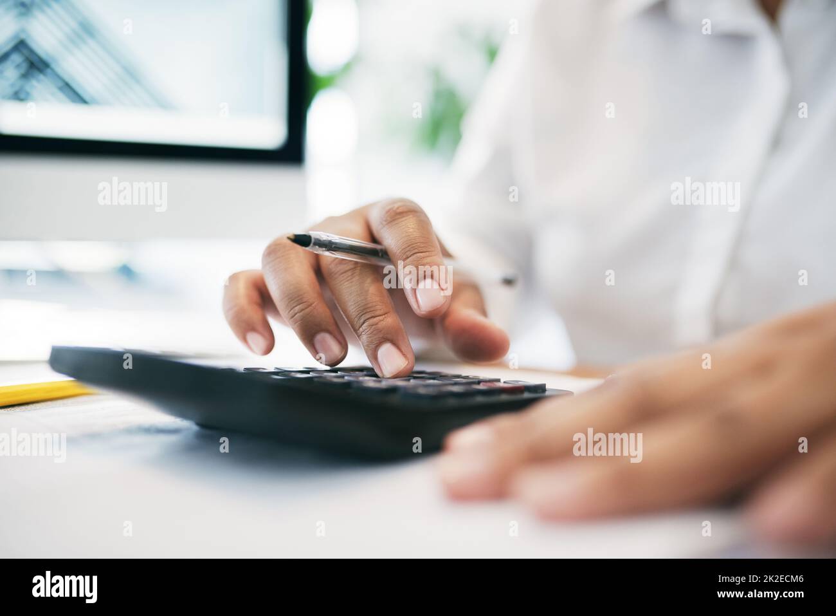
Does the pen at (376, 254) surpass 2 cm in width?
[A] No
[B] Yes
A

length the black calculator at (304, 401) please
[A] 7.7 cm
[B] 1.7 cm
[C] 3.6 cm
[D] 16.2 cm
D

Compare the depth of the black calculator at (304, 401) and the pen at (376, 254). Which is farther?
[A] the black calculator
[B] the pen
B

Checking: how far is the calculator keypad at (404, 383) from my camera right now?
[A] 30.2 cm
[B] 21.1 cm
A

